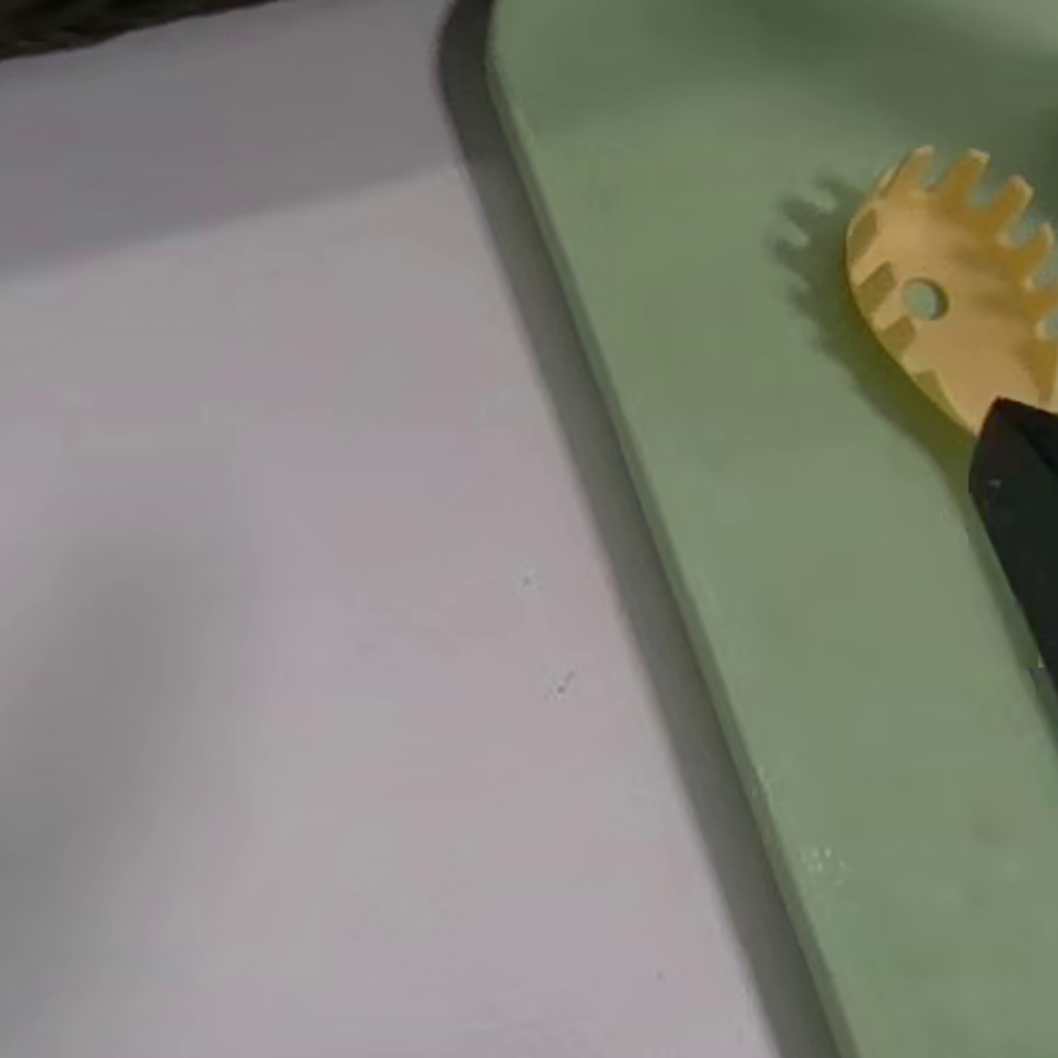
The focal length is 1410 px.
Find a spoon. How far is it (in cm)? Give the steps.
Position in the image: (954, 295)
Endpoints: (855, 314), (1050, 266)
Size in the image = sqrt((1050 - 855)^2 + (314 - 266)^2) = 201 px
True size: about 4.1 cm
Depth = focal length * true size / size in the image = 1410 * 4.1 / 201 = 28.8 cm
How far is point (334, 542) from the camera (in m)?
0.263
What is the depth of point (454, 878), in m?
0.245
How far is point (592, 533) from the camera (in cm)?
26.7
